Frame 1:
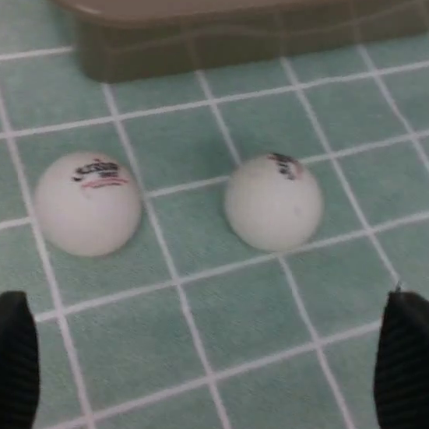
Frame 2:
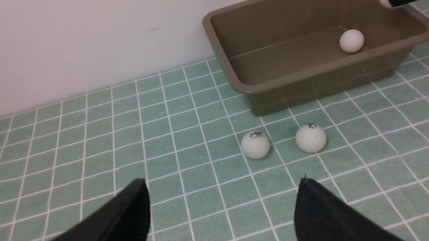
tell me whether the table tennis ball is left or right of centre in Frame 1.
left

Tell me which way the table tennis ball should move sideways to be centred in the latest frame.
left

